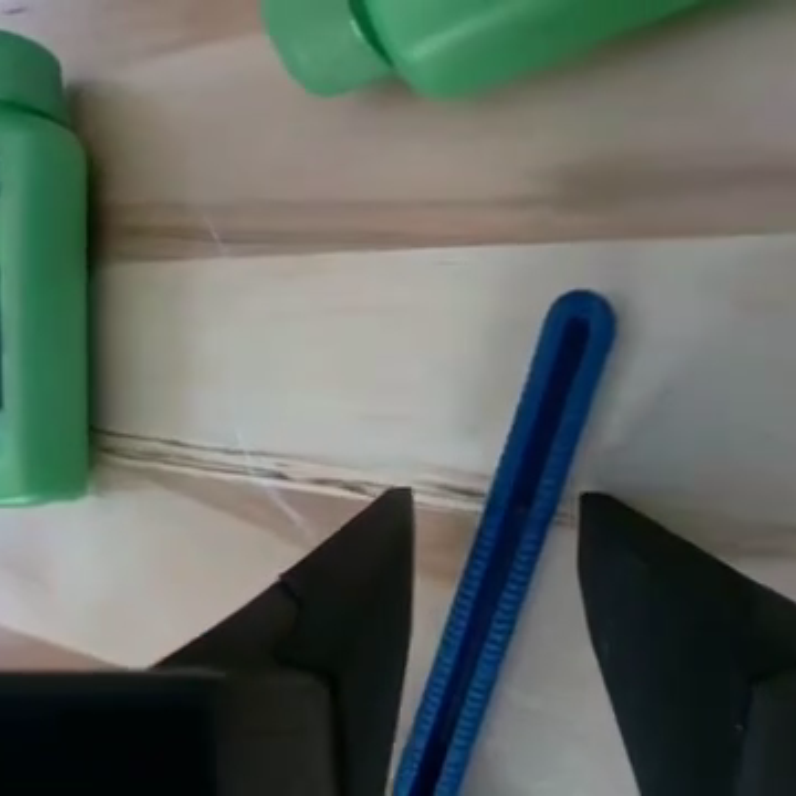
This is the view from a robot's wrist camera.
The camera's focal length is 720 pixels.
Sorting the blue comb and the green bottle seen at (1, 264) by pixel x in ascending order, which comes first, the blue comb or the green bottle seen at (1, 264)?
(A) the blue comb (B) the green bottle
-> B
If the photo is rotated 180 degrees, on which side of the green bottle seen at (1, 264) does the blue comb appear, left or right?
(A) right (B) left
-> B
